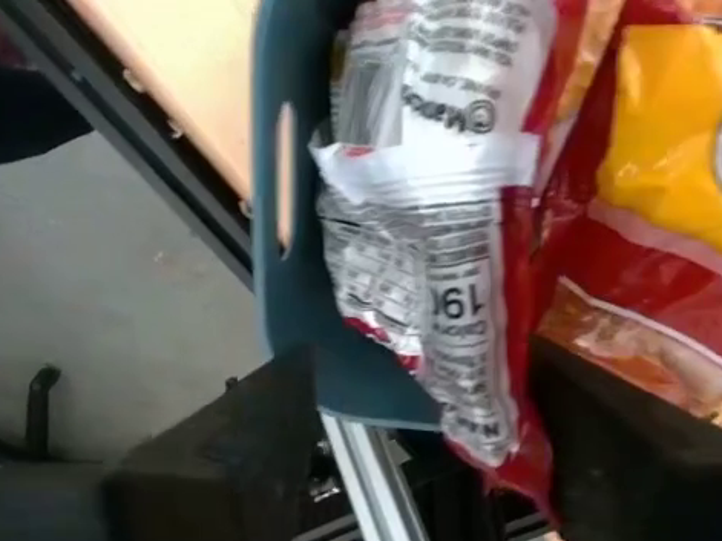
Work out how far left or right the orange-yellow packet near column 710, row 201 is from the claw. [centimeters] Use signs: + is right. Answer: 4.2
The red-and-white packet near column 434, row 276: does the gripper go up or down in its camera picture to point straight at it? Answer: up
how far do the fingers have to go forward to get to the teal bin near column 288, row 230
[centimeters] Answer: 3.3
Relative to where the hand is now, is the teal bin near column 288, row 230 left or right? Answer: left
Up or down in the image to point at the teal bin near column 288, row 230? Answer: up
To line the tool tip up with the orange-yellow packet near column 710, row 201, do you move up or down in the image? Answer: up
